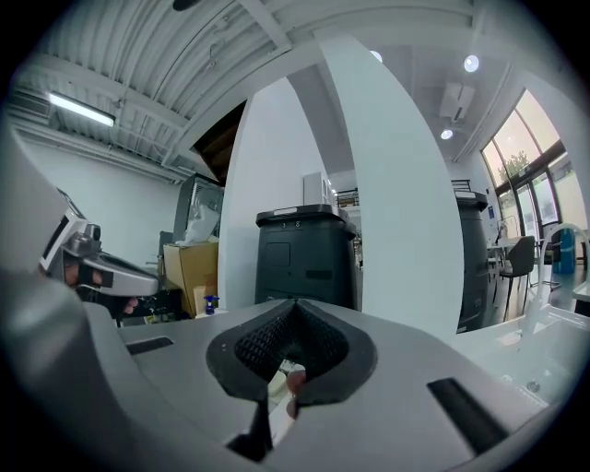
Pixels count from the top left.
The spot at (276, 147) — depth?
135.8 centimetres

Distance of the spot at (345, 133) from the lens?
354.9 centimetres

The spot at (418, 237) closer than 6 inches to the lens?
No

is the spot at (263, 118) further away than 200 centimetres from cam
No

